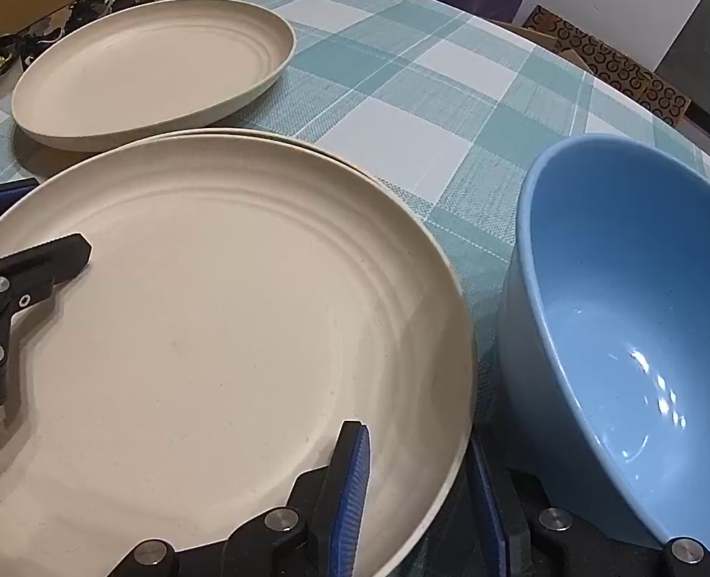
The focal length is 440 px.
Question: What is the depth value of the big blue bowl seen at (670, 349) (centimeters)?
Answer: Roughly 17.2 centimeters.

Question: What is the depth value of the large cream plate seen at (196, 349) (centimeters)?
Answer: Roughly 15.1 centimeters.

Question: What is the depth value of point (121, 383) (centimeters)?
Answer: Roughly 14.0 centimeters.

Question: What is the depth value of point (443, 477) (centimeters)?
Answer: Roughly 10.9 centimeters.

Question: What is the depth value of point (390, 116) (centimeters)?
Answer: Roughly 26.8 centimeters.

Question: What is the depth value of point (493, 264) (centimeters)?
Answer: Roughly 21.0 centimeters.

